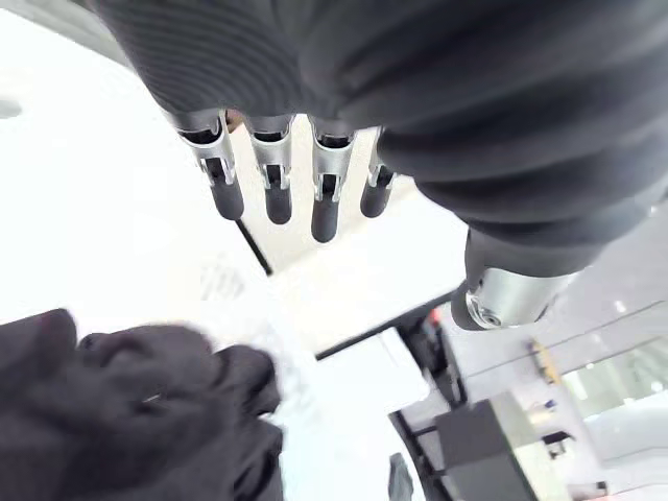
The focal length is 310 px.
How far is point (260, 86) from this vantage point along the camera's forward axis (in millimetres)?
71

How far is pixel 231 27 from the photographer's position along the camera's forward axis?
57mm

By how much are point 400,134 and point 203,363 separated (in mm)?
117

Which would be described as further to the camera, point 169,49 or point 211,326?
point 211,326

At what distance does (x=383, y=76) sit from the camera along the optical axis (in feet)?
0.205

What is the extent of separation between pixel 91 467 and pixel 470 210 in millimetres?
116

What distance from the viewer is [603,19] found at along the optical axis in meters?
0.038

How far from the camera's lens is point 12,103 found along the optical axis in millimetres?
164

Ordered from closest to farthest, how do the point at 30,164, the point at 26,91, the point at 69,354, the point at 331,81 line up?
the point at 331,81
the point at 69,354
the point at 26,91
the point at 30,164

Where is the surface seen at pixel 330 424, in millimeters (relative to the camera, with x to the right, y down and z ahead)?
(-10, 126, 244)

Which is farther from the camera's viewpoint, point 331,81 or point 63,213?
point 63,213

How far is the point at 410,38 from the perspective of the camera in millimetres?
56

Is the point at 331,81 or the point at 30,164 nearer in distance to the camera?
the point at 331,81

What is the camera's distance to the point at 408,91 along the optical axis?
61 mm

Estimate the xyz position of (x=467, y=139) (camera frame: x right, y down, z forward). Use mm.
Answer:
(25, -24, 63)

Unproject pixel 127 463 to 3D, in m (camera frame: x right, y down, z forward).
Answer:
(-0.061, 0.058, 0.090)

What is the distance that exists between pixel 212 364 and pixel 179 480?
4.5 cm

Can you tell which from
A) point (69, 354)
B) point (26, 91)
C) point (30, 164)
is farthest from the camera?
point (30, 164)

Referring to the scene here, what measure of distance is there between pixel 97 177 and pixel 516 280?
0.252 meters

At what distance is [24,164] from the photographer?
18.9 cm

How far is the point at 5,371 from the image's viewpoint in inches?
3.28

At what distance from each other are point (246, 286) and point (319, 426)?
121 mm
